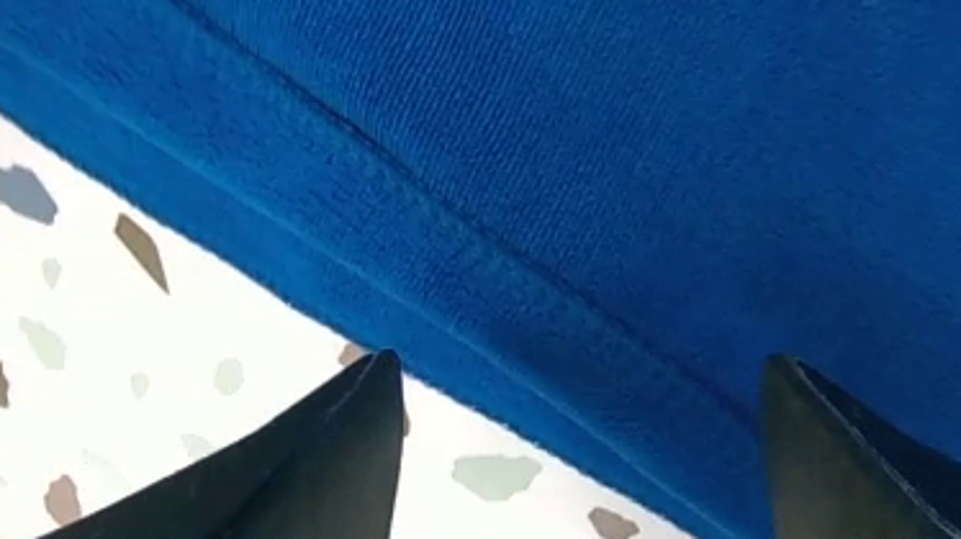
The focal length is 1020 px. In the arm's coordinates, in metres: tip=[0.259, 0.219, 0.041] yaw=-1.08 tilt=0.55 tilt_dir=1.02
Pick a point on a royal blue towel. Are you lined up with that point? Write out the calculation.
Royal blue towel: at (651, 8)
Spot straight below the gripper: (622, 309)
Offset right in the picture ≈ 0.004 m
Offset up in the picture ≈ 0.050 m
Picture right, in the arm's axes = (cos(yaw), sin(yaw)) = (cos(-1.08), sin(-1.08)) = (0.471, -0.882)
Picture up, in the arm's axes = (-sin(yaw), cos(yaw)) = (0.882, 0.471)
Move = offset right × picture right + offset up × picture up = 0.004 × (0.471, -0.882) + 0.050 × (0.882, 0.471) = (0.046, 0.020) m
Goal = tip + move = (0.259, 0.219) + (0.046, 0.020) = (0.305, 0.239) m
Distance to move = √(0.046² + 0.020²) = 0.050 m
Lined up (within 0.02 m)? 0.050 ≥ 0.02, so no
